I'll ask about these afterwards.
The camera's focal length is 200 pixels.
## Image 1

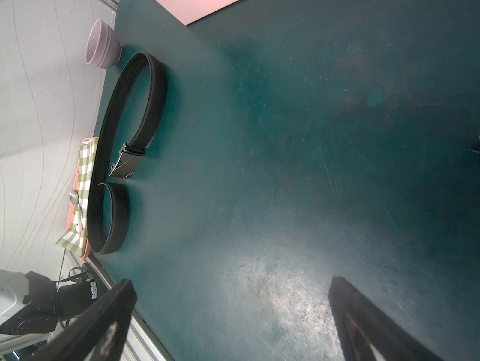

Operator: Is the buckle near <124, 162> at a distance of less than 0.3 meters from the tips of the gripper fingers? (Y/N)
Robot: N
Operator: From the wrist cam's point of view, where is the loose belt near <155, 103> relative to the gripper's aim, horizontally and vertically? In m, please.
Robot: 0.137 meters left, then 0.033 meters up
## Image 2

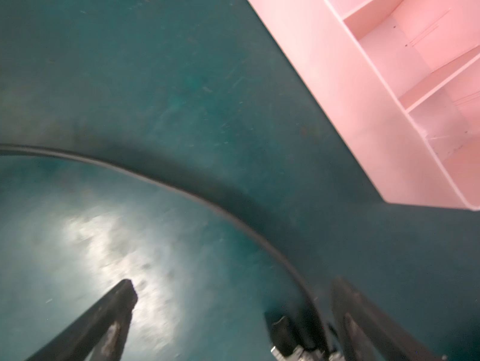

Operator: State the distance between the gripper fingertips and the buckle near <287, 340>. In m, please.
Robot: 0.129 meters
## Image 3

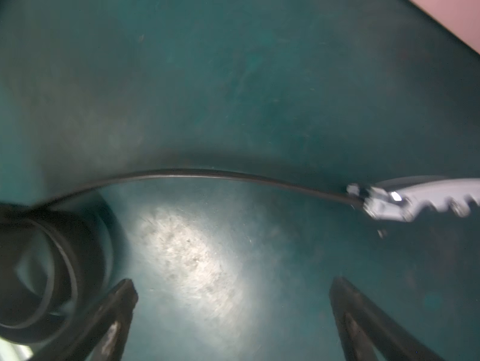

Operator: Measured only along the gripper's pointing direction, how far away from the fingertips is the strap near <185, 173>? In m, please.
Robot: 0.124 meters
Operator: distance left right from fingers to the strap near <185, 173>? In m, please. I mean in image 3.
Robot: 0.044 meters left
